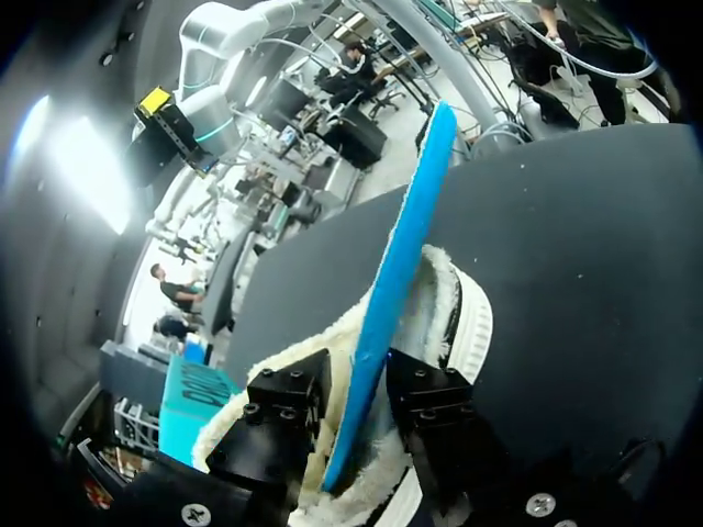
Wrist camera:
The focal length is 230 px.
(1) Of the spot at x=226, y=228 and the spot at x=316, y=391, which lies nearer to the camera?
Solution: The spot at x=316, y=391
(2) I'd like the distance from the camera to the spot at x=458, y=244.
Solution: Approximately 0.18 m
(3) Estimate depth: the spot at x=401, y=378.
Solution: Approximately 0.08 m
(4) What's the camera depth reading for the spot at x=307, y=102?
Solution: Approximately 1.65 m
